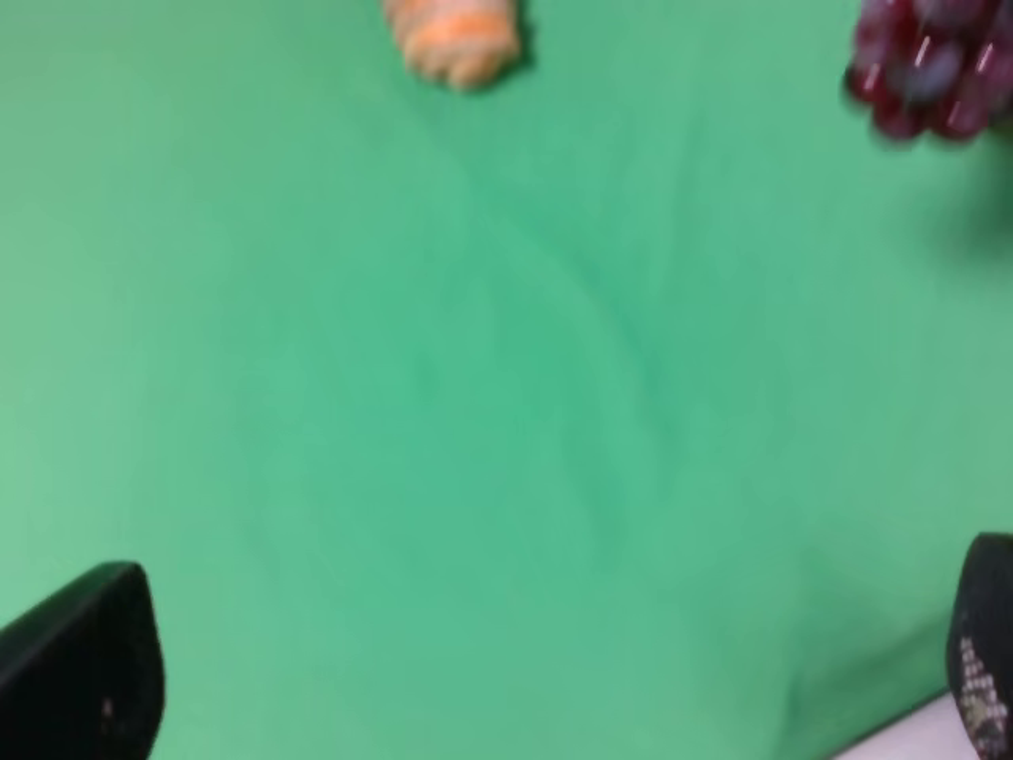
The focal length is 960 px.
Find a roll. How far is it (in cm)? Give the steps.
Pixel: (455, 35)
Endpoints: (396, 45), (521, 45)
Span in pixels = 521 - 396 = 125 px
Physical span ≈ 6.3 cm
Distance = focal length · physical span / span in pixels = 960 · 6.3 / 125 = 48.4 cm
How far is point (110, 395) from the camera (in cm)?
45.7
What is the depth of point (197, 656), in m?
0.43
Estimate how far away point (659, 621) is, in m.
0.43
